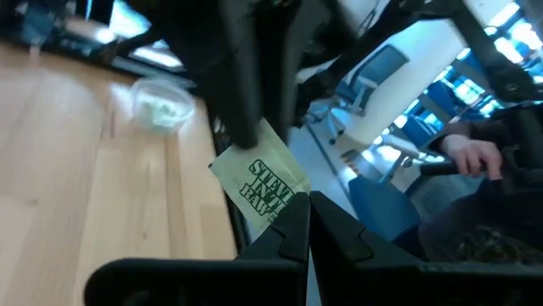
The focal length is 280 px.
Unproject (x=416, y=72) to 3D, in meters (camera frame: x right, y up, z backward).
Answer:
(1.442, 0.839, -2.767)

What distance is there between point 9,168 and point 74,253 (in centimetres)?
13.2

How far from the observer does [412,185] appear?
1.645m

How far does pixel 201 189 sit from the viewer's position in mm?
449

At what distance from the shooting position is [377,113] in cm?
301.7

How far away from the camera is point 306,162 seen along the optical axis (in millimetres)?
2419

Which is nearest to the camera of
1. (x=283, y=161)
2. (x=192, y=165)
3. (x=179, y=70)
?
(x=283, y=161)

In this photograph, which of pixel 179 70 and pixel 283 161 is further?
pixel 179 70

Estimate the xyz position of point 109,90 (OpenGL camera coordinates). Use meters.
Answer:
(-0.301, 0.118, -0.497)

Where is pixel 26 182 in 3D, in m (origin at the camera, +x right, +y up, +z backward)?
(-0.287, -0.031, -0.315)

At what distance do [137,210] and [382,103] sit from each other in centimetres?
297.9

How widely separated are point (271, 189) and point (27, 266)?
0.955ft

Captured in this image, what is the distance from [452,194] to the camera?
141.3cm

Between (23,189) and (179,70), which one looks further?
(179,70)

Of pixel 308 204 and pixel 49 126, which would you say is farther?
pixel 49 126

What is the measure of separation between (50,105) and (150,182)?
18.9 cm

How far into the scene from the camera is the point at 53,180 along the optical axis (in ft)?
1.092

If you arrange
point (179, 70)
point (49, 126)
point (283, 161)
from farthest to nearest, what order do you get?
1. point (179, 70)
2. point (49, 126)
3. point (283, 161)

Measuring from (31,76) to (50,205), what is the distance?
0.248 metres

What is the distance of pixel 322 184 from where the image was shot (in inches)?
90.41

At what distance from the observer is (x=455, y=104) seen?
325.0 centimetres

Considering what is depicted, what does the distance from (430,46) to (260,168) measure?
10.272 ft

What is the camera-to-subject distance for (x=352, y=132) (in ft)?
10.411
